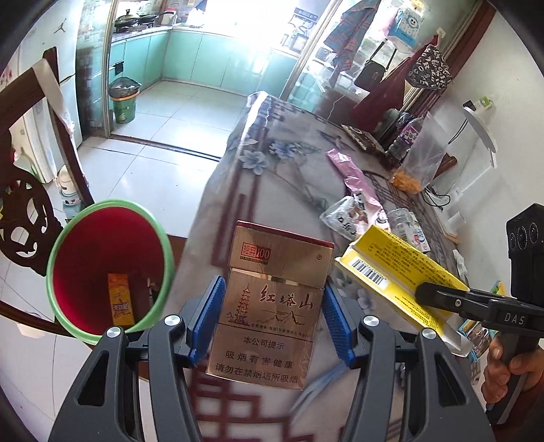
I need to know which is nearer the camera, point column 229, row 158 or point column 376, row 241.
Of point column 229, row 158 and point column 376, row 241, the one in front from the camera's view is point column 376, row 241.
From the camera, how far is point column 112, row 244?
The distance from the camera to point column 112, row 244 is 350 millimeters.
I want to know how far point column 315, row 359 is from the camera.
Point column 315, row 359 has a depth from the camera of 217 millimeters.
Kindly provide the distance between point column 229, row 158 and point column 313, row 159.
Measured in 3D, the distance from point column 229, row 158 to point column 313, row 159 is 197 millimeters.
